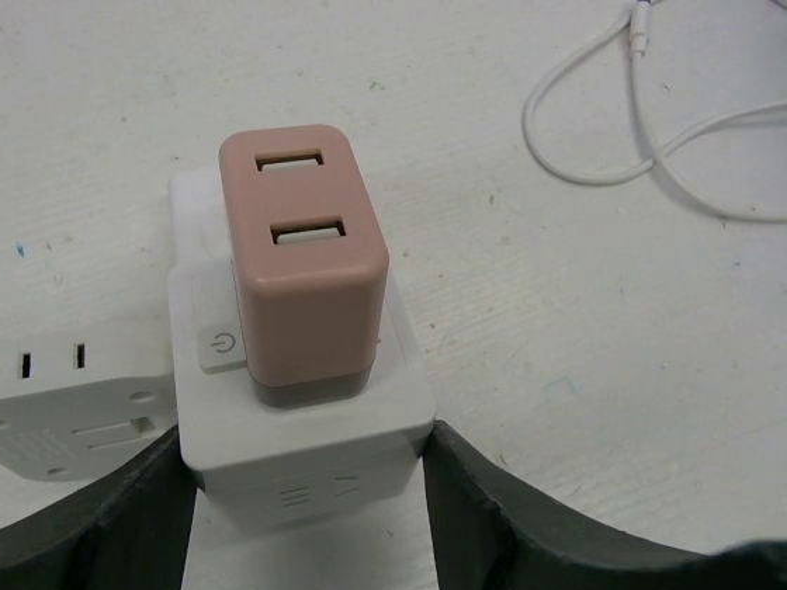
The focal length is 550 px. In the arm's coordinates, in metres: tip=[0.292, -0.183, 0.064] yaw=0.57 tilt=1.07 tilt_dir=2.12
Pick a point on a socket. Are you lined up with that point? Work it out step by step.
Socket: at (302, 422)
Where the gripper would land if it went straight down: (316, 432)
Gap right in the image ≈ -0.003 m
Gap up in the image ≈ 0.001 m
Image right, in the arm's axes = (cos(yaw), sin(yaw)) = (cos(0.57), sin(0.57)) = (0.842, 0.540)
Image up, in the arm's axes = (-sin(yaw), cos(yaw)) = (-0.540, 0.842)
Move = gap right × image right + gap up × image up = -0.003 × (0.842, 0.540) + 0.001 × (-0.540, 0.842) = (-0.003, -0.001) m
Goal = tip + move = (0.292, -0.183) + (-0.003, -0.001) = (0.289, -0.184) m
Length of the move = √((-0.003)² + (-0.001)²) = 0.003 m
Lined up (within 0.02 m)? 0.003 < 0.02, so yes
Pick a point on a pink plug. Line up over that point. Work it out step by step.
Pink plug: at (302, 260)
Where the gripper would land if it went straight down: (316, 432)
Gap right in the image ≈ -0.002 m
Gap up in the image ≈ 0.024 m
Image right, in the arm's axes = (cos(yaw), sin(yaw)) = (cos(0.57), sin(0.57)) = (0.842, 0.540)
Image up, in the arm's axes = (-sin(yaw), cos(yaw)) = (-0.540, 0.842)
Move = gap right × image right + gap up × image up = -0.002 × (0.842, 0.540) + 0.024 × (-0.540, 0.842) = (-0.015, 0.019) m
Goal = tip + move = (0.292, -0.183) + (-0.015, 0.019) = (0.277, -0.164) m
Length of the move = √((-0.015)² + 0.019²) = 0.024 m
Lined up before moving (within 0.02 m)? 0.024 ≥ 0.02, so no
